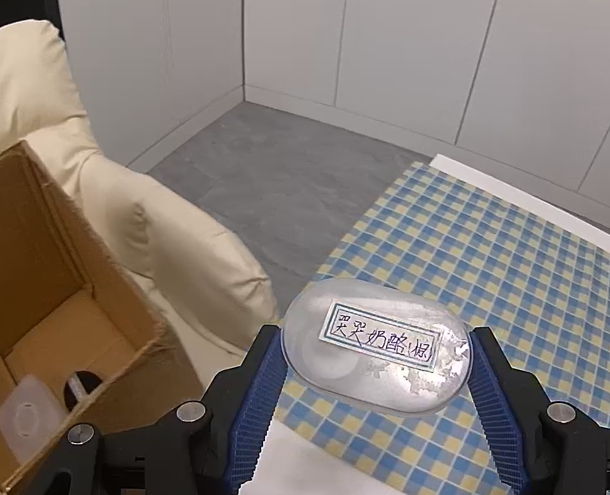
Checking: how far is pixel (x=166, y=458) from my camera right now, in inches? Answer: Around 2.6 inches.
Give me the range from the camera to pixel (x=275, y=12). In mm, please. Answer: Around 1254 millimetres.
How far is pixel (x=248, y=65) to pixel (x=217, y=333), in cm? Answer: Around 135.4 centimetres.
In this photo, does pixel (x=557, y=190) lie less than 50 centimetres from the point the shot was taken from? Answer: No.
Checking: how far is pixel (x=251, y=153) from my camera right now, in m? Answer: Around 1.341 metres.
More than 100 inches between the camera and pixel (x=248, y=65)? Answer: No.
